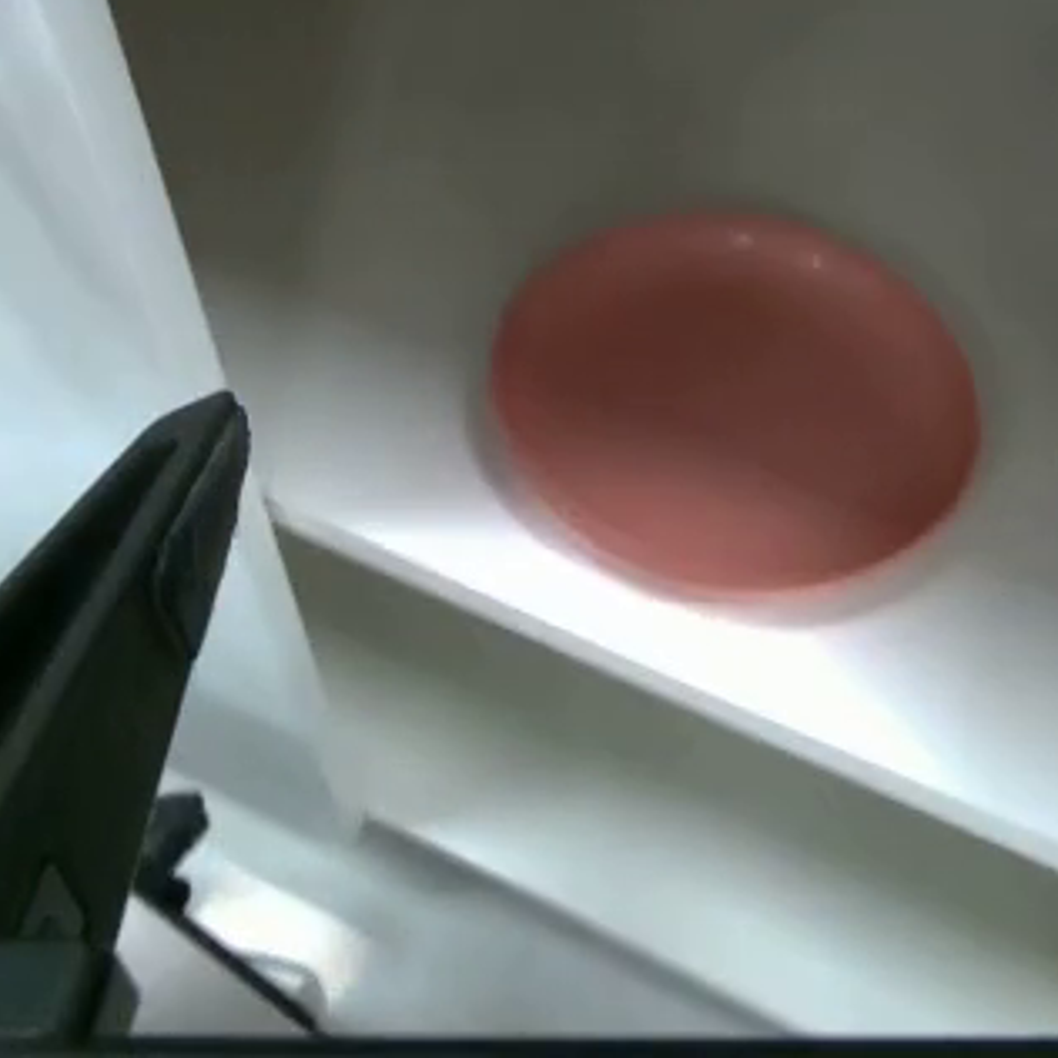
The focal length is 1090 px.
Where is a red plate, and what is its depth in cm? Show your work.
Location: (741, 400)
Edges: (487, 410), (979, 410)
Apparent size = 979 - 487 = 492 px
True size: about 15.8 cm
Distance from the camera = focal length * true size / apparent size = 1090 * 15.8 / 492 = 35.0 cm
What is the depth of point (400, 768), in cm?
58.2
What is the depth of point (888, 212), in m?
0.425
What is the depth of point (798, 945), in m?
0.530
